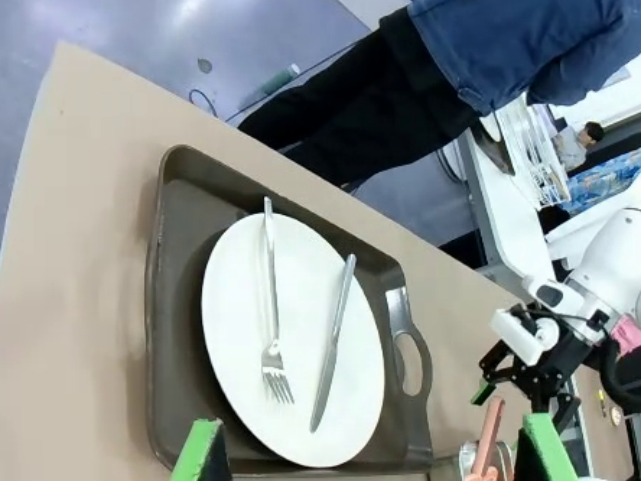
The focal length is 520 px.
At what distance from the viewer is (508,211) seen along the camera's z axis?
150.5cm

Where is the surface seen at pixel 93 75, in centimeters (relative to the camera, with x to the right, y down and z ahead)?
(-21.1, -15.4, 44.0)

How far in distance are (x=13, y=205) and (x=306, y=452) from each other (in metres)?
0.321

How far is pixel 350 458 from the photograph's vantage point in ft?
1.557

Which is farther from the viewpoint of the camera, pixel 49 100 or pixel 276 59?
pixel 276 59

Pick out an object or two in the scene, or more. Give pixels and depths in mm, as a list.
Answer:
- tray [181, 293]: 428 mm

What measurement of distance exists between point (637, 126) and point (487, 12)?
4.150 m

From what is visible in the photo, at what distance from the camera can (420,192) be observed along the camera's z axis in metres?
3.086

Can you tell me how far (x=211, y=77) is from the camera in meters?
2.168

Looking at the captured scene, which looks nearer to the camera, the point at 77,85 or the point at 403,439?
the point at 77,85

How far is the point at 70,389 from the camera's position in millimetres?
321

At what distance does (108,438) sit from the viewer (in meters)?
0.327

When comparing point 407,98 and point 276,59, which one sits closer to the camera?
point 407,98

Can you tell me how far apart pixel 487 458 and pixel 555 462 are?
1.932 feet

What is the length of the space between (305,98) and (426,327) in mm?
816

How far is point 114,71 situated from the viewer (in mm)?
465

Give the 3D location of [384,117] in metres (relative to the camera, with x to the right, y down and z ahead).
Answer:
(0.143, -0.282, 1.172)

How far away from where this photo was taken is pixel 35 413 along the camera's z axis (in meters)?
0.294
